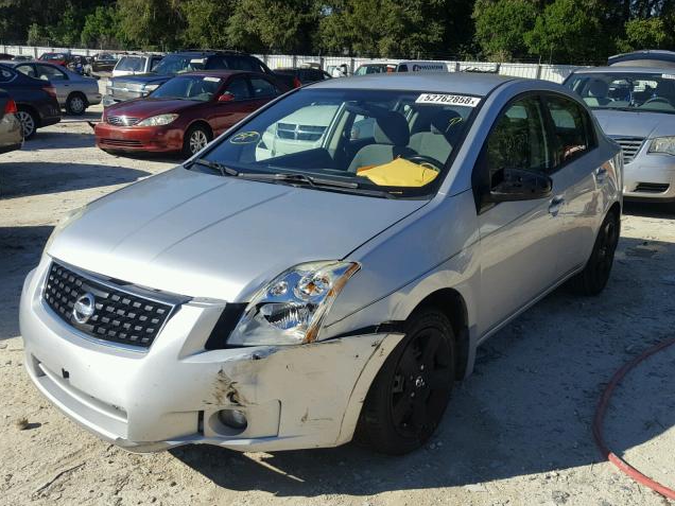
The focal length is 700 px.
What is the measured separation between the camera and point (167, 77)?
690 inches

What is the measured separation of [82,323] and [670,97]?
8326 mm

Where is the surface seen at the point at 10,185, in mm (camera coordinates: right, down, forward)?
(-4491, -931, 9650)

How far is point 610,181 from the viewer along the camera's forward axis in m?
5.34

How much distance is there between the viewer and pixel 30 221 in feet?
24.7

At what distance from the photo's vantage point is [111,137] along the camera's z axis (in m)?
12.0

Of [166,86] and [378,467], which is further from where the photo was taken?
[166,86]

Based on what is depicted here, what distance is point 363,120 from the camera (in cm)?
420

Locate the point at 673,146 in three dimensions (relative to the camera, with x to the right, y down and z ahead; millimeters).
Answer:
(3884, -1227, 8147)

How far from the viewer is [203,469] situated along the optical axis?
10.4 ft

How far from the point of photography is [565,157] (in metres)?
4.70

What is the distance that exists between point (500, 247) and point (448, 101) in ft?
2.95

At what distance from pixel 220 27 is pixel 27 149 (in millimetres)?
41383

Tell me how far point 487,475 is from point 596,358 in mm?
1661

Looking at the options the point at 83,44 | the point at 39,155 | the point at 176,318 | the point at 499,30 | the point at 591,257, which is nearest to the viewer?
the point at 176,318

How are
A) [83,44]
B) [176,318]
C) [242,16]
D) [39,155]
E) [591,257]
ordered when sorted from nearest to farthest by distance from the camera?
[176,318]
[591,257]
[39,155]
[242,16]
[83,44]

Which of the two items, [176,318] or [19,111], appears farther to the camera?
[19,111]

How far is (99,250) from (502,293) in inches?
83.8

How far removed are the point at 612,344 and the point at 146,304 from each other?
10.9ft

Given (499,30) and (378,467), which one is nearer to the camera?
(378,467)

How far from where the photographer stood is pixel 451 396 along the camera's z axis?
12.7ft

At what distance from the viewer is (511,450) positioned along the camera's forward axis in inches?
135

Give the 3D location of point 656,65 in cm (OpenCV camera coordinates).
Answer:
(512, -302, 1132)
